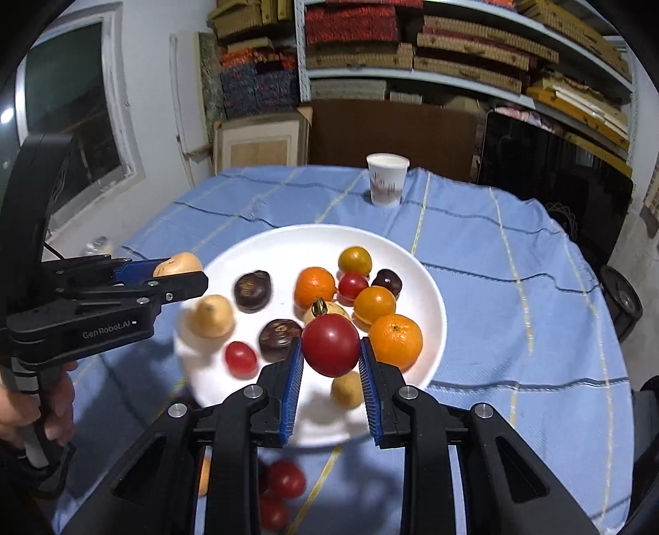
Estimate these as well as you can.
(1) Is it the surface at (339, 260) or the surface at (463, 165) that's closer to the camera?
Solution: the surface at (339, 260)
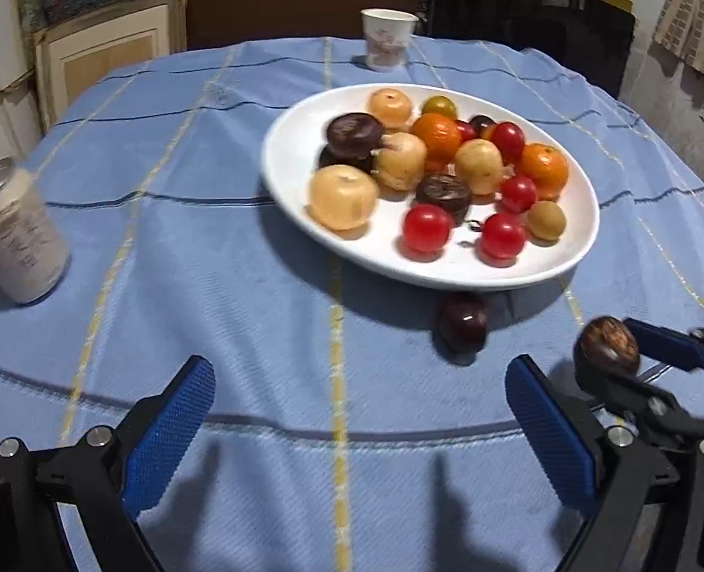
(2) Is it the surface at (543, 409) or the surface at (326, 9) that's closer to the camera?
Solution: the surface at (543, 409)
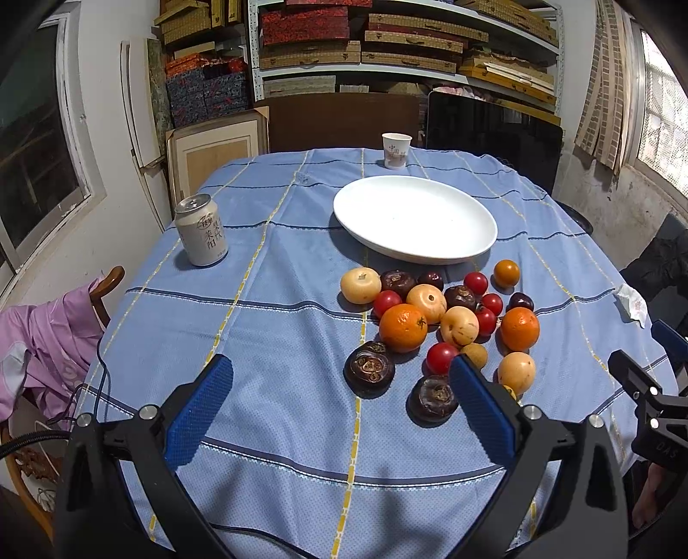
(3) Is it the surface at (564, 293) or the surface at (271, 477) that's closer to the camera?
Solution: the surface at (271, 477)
